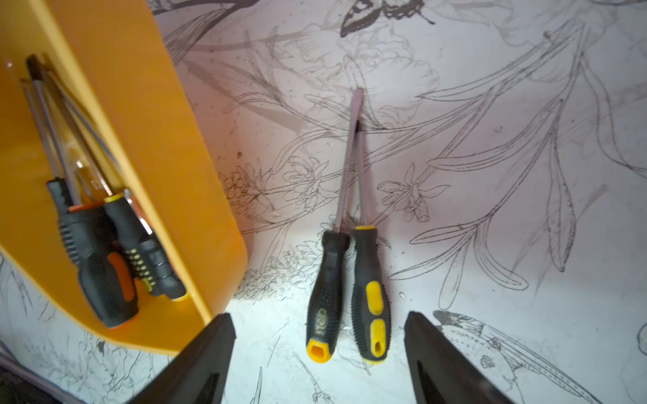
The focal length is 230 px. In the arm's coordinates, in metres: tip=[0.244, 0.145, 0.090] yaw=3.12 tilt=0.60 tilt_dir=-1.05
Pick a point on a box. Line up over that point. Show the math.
Box: at (140, 122)
Where the gripper would land: (351, 279)
Offset right in the picture ≈ -0.088 m
Offset up in the picture ≈ 0.085 m
Picture right, in the arm's axes = (cos(yaw), sin(yaw)) = (cos(3.12), sin(3.12)) = (-1.000, 0.022)
Picture up, in the arm's axes = (-sin(yaw), cos(yaw)) = (-0.022, -1.000)
Move = offset right * picture right + offset up * picture up = -0.088 * (-1.000, 0.022) + 0.085 * (-0.022, -1.000) = (0.086, -0.087) m
Goal = tip + move = (0.244, 0.145) + (0.086, -0.087) = (0.330, 0.058) m
Length of the move = sqrt(0.086^2 + (-0.087)^2) = 0.122 m
Lined up before moving (within 0.02 m)? 0.122 >= 0.02, so no
